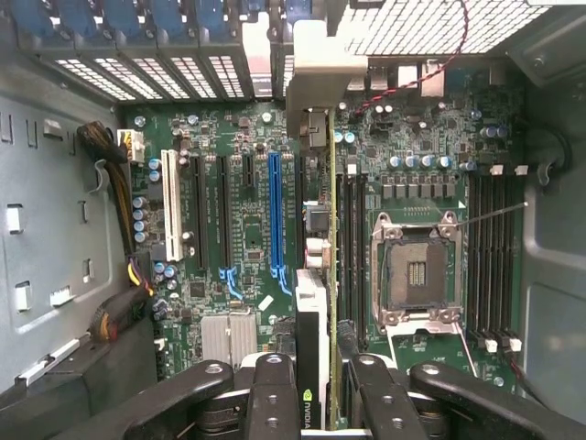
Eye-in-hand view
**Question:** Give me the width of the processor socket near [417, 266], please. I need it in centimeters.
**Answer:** 7.7 centimeters.

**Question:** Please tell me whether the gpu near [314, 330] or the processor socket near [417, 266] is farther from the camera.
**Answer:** The processor socket.

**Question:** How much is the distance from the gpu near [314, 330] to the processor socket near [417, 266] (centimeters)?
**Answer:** 20.3 centimeters.

